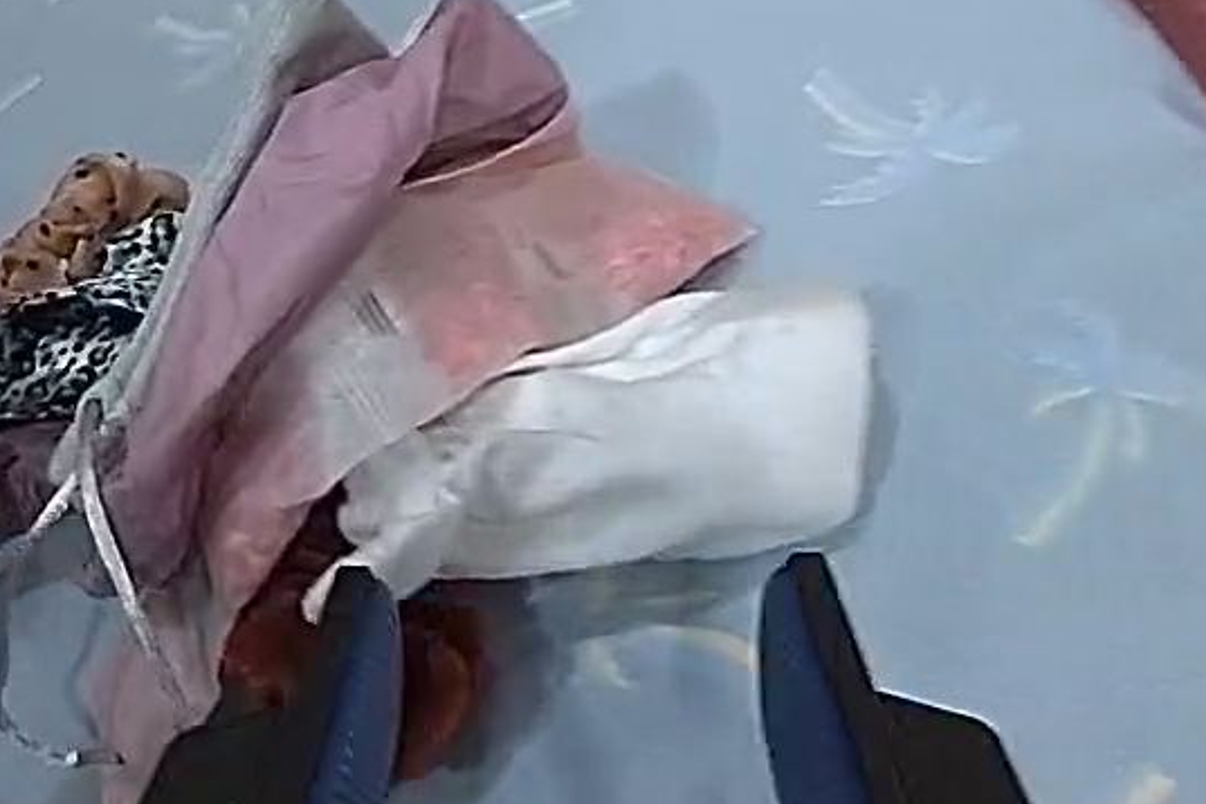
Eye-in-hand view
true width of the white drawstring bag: 36 mm
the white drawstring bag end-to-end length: 84 mm
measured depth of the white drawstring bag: 216 mm
